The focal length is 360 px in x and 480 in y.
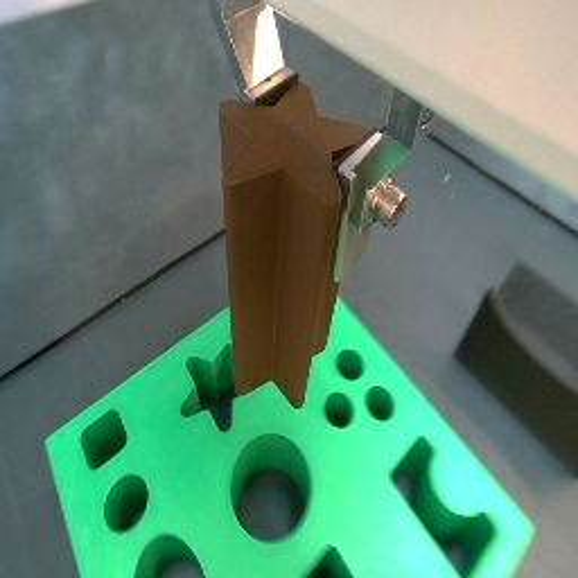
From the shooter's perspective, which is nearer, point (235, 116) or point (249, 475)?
point (235, 116)

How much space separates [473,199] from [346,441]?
358 millimetres

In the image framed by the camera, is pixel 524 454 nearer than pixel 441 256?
Yes

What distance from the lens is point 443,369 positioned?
337 millimetres

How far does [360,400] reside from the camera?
0.262 meters

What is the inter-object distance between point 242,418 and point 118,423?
0.094m

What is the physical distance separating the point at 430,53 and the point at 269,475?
0.845 ft

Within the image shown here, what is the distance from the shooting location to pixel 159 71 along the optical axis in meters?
0.373

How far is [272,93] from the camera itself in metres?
0.131

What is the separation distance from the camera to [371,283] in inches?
15.42

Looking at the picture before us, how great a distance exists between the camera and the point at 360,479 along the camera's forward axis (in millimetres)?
233

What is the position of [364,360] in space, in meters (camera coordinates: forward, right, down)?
(0.280, 0.065, 0.041)

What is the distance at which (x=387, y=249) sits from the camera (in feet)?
1.380

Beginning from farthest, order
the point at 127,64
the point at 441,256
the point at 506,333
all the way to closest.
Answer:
the point at 441,256 → the point at 127,64 → the point at 506,333

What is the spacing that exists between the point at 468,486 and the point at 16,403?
36.4 centimetres

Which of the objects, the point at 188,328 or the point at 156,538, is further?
the point at 188,328

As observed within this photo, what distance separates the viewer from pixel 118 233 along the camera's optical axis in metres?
0.358

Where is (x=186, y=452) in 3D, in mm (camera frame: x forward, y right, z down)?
(239, -65, 82)

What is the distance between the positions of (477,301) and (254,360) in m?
0.313

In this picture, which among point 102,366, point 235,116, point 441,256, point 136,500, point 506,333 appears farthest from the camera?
point 441,256

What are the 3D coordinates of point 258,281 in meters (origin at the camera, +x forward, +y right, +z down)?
(0.143, -0.010, -0.003)

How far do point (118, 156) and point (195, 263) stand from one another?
0.112 m

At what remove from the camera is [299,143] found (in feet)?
0.396
